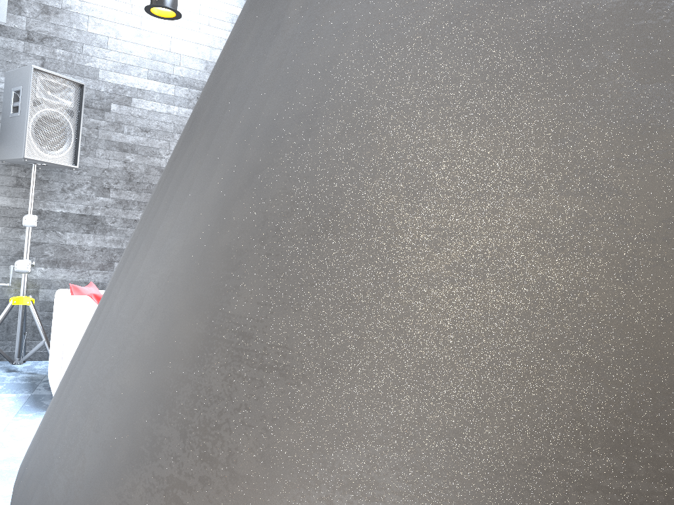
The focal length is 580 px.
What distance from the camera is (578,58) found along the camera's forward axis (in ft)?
0.60

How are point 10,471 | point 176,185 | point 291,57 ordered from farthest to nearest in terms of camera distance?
point 10,471 → point 176,185 → point 291,57

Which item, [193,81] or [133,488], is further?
[193,81]

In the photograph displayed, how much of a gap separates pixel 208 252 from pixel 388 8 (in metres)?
0.13

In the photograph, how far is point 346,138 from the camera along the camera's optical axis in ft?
0.75

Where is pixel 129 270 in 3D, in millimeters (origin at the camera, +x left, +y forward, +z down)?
(122, 344, 11)

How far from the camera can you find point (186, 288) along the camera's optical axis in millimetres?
263

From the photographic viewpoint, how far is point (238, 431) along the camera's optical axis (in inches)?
7.9

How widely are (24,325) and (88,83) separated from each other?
2.11 m

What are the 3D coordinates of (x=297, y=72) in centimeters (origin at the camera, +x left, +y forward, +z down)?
(2, 27, -8)

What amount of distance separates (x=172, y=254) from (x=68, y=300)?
3.71m

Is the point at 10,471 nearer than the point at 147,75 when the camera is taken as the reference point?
Yes

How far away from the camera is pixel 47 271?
16.2ft

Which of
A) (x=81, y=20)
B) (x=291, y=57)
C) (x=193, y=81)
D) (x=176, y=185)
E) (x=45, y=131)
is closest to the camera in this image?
(x=291, y=57)

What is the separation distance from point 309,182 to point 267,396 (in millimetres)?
84

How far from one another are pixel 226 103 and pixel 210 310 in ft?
0.46

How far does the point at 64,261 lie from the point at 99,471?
5250 mm

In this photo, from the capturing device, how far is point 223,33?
5610mm

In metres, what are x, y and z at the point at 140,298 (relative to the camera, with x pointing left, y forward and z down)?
(0.10, 0.30, 0.02)

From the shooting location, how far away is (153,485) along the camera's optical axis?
0.72 ft

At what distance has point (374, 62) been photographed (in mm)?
236

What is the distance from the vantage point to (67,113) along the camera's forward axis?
449 centimetres

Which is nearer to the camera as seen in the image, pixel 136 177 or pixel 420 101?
pixel 420 101
